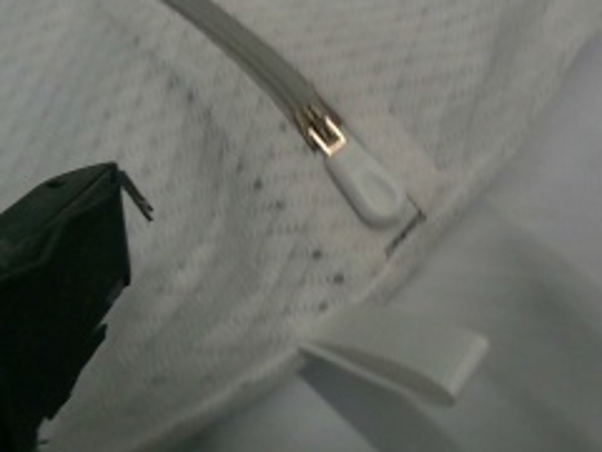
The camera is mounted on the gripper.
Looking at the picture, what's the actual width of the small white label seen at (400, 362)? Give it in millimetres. roughly 13 millimetres
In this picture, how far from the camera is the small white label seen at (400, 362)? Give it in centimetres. roughly 10.0 centimetres
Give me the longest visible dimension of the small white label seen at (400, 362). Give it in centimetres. roughly 3.1 centimetres
